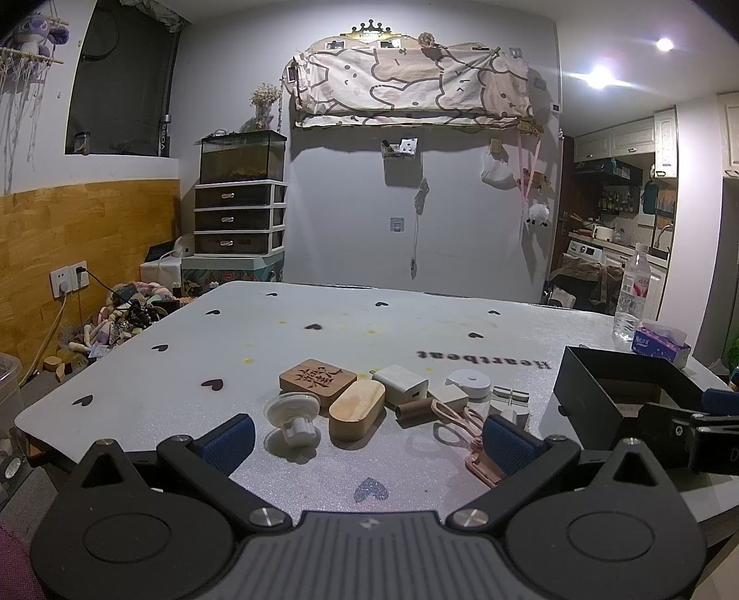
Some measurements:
1. Check whether point [77, 398] lies at a greater depth than point [154, 250].
no
2. Estimate the camera's range to point [377, 144].
1.2 metres
3. Report the depth value at point [458, 174].
1.2 metres
4. From where this photo was taken, how far away is point [602, 195]?
2.8 metres
5. Which of point [521, 216] or point [226, 531] is the shorter distance from the camera?
point [226, 531]
6. Please give distance of point [602, 195] from point [458, 174].
2.8 metres
